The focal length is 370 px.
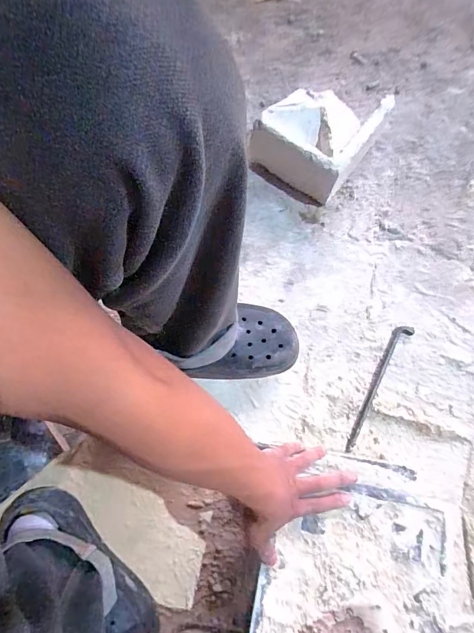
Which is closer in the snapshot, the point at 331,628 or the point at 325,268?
the point at 331,628

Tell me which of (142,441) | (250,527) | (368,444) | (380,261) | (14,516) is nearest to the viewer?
(142,441)

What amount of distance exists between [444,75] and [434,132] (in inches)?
5.63

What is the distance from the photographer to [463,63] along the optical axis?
0.819m

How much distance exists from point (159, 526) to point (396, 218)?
67.6 centimetres

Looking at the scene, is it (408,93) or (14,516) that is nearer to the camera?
(14,516)

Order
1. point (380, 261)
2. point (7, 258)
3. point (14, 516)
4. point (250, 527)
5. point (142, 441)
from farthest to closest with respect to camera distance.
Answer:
point (380, 261)
point (14, 516)
point (250, 527)
point (142, 441)
point (7, 258)

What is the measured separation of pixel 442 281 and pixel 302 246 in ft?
0.866

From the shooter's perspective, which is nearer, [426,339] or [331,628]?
[331,628]

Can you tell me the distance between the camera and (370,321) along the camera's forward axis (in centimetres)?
65.5

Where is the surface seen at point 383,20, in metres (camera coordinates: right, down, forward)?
(0.336, -0.678, 0.858)

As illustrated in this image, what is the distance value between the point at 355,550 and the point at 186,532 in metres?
0.251

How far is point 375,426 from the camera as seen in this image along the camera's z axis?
2.019ft

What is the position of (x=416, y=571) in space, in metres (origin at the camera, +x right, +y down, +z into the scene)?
(0.216, 0.307, 0.451)

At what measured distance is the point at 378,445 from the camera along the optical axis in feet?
1.999

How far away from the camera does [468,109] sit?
792 millimetres

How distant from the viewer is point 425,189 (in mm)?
750

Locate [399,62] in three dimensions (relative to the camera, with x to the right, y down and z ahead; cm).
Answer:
(36.3, -56.7, 83.7)

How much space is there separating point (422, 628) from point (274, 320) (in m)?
0.416

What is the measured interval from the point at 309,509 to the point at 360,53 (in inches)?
36.22

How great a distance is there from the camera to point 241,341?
561mm

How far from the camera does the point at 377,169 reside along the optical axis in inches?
29.68

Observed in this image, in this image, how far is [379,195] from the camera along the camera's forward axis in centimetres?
73.7
